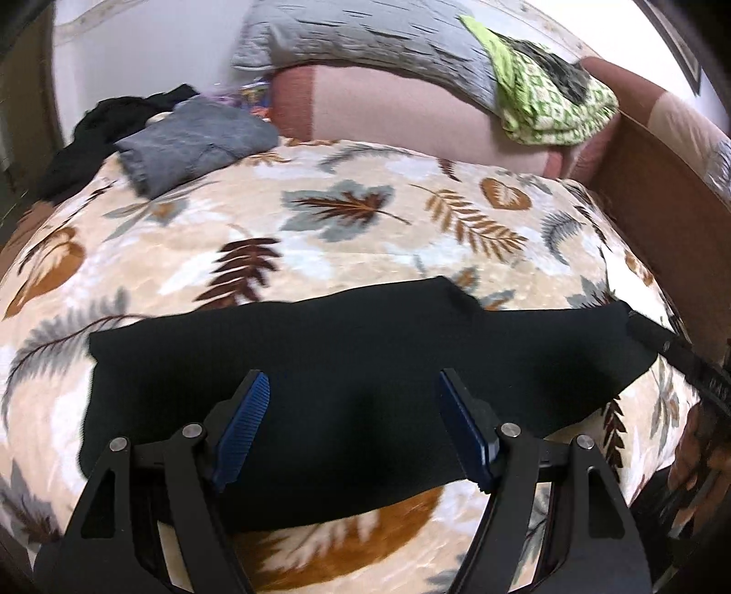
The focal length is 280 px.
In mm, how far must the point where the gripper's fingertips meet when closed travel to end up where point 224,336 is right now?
87

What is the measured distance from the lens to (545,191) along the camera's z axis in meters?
0.508

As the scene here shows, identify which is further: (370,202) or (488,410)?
(370,202)

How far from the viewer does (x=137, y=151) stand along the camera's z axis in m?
0.267

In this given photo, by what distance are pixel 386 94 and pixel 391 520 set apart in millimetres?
656

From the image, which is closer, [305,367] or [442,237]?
[305,367]

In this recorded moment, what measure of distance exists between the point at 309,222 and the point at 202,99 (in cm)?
39.1

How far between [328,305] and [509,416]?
0.492ft

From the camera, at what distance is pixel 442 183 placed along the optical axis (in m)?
0.416

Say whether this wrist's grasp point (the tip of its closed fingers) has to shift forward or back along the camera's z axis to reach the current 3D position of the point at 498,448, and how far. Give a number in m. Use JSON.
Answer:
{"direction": "back", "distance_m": 0.066}

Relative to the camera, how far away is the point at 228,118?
380 mm

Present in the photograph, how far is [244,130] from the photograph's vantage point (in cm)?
38.1

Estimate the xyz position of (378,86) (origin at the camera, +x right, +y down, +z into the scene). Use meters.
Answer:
(0.057, -0.441, 0.464)

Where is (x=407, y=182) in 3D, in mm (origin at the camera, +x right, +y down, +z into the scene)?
(85, -175, 397)

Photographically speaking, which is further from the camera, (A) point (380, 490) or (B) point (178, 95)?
(B) point (178, 95)

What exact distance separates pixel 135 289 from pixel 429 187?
405mm

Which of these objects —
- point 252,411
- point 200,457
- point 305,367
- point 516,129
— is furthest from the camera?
point 516,129

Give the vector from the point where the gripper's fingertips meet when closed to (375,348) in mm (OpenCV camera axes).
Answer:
(16, -3, 48)

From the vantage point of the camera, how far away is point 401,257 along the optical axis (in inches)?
11.05

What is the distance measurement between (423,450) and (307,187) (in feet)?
1.094

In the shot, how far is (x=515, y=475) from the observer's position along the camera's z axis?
5.1 centimetres

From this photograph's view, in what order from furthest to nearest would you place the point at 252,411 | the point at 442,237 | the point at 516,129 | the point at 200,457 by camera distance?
the point at 516,129, the point at 442,237, the point at 252,411, the point at 200,457

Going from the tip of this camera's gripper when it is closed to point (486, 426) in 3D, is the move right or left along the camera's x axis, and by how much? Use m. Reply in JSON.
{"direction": "right", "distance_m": 0.042}

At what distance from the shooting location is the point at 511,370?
182 millimetres

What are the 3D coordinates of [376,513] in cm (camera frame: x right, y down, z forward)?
(1.5, 12.6, 13.0)

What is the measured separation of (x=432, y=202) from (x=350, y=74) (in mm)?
357

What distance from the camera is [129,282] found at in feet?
0.651
